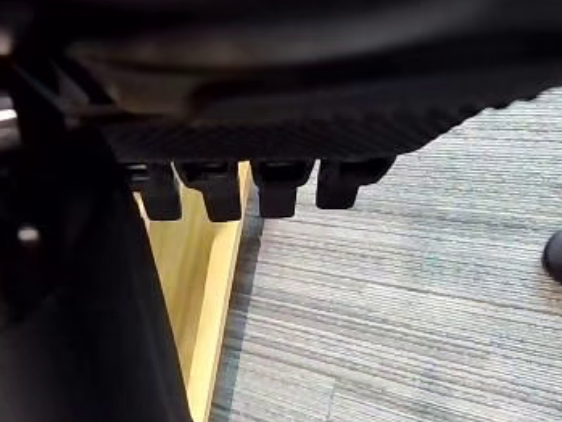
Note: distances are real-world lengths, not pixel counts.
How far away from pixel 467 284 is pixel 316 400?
0.757ft

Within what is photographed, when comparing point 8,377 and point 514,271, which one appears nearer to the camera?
point 8,377

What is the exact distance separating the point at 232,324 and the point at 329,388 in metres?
0.161

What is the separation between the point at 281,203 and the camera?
0.446ft

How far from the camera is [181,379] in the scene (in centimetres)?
7.5

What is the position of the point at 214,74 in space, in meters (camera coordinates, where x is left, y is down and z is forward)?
(0.007, -0.014, 0.051)

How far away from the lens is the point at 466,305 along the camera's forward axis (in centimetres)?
56.9

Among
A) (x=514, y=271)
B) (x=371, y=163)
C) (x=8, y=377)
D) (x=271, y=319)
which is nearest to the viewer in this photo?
(x=8, y=377)

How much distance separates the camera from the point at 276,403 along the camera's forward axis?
0.631 m

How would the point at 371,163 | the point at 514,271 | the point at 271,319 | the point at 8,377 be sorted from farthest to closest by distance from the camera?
the point at 271,319
the point at 514,271
the point at 371,163
the point at 8,377

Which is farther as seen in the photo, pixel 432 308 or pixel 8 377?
pixel 432 308

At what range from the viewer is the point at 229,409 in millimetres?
654

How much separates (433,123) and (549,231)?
551 millimetres

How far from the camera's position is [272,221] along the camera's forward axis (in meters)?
0.677

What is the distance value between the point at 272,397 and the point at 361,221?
0.853 ft

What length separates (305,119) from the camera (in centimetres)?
6.3

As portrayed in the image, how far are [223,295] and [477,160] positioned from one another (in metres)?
0.328

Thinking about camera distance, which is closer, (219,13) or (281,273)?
(219,13)

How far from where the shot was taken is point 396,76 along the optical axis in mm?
54

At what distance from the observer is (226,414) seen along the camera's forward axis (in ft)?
2.149

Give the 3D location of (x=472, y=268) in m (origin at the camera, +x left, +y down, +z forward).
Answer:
(-0.213, 0.066, 0.574)

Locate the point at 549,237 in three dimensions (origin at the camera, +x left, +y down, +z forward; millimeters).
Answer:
(-280, 31, 552)

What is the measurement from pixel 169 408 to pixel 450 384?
0.564 meters
